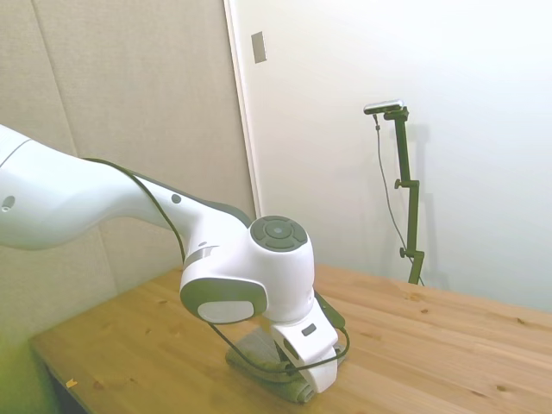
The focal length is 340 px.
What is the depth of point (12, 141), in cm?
32.2
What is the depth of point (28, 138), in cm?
34.1
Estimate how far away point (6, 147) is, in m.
0.315
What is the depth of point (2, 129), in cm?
32.6
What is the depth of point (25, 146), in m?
0.341
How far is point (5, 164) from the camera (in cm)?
31.3
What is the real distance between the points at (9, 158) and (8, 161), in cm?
0.4
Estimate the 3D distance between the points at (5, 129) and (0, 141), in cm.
2.2
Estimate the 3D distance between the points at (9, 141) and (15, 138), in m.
0.008
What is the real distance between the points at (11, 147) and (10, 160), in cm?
1.3
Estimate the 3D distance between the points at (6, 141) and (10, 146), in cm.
0.6
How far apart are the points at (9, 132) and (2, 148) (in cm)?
2.7
